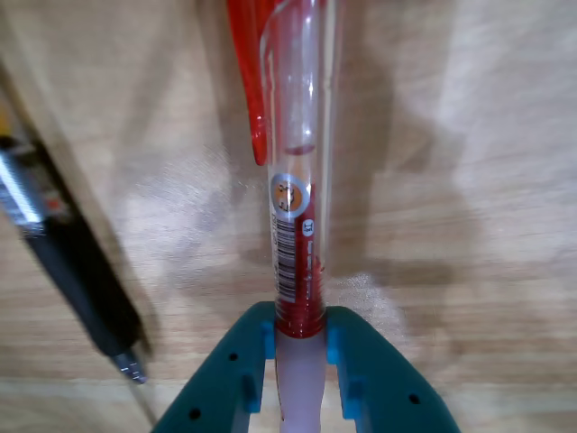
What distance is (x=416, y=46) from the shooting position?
99 mm

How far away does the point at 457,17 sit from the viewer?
94 mm

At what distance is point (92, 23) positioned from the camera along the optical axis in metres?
0.108

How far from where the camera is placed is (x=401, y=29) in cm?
9.7

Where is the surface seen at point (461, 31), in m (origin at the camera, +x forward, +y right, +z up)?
(0.095, 0.061, 0.063)

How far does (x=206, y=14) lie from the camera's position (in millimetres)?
103

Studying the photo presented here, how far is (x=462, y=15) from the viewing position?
9.3cm

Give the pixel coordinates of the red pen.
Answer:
[298,181]

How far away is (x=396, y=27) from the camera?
9.7 centimetres

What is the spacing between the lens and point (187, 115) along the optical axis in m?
0.122

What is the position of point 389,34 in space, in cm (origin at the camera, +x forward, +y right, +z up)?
(9.8, 3.9, 6.3)
